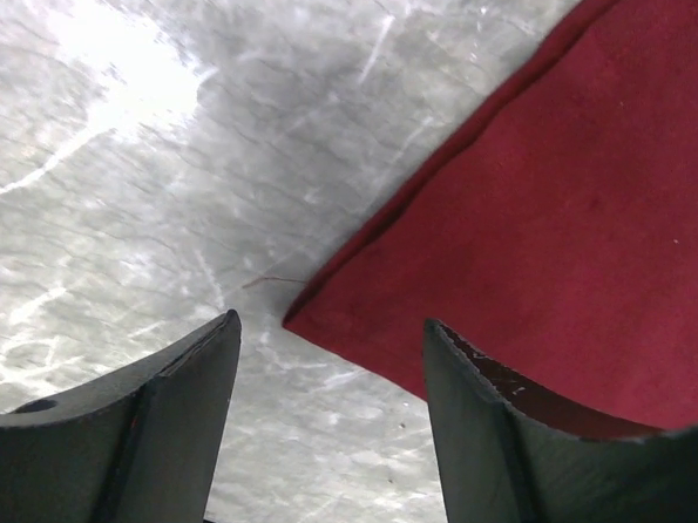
Give me the range from the camera to the spot at pixel 662,90. Reply in plain English. -> Roughly 15 cm from the viewpoint.
If I'm looking through this camera, how far away is the spot at pixel 252,121? Reply in plain English. -> About 14 cm.
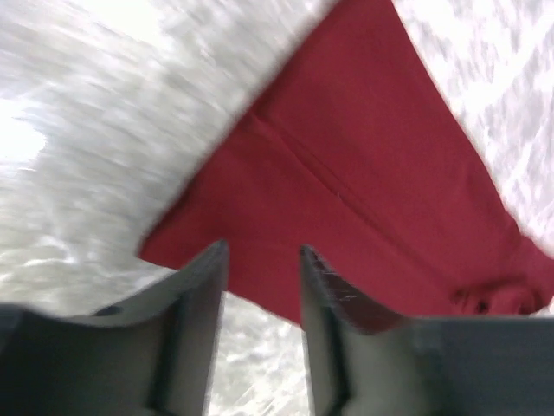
Give me the range from the camera to the spot at pixel 429,113. Reply in plain English. -> Roughly 29 cm from the viewpoint.
If I'm looking through this camera, how far away is the spot at pixel 467,117? Reply in plain English. -> About 32 cm.
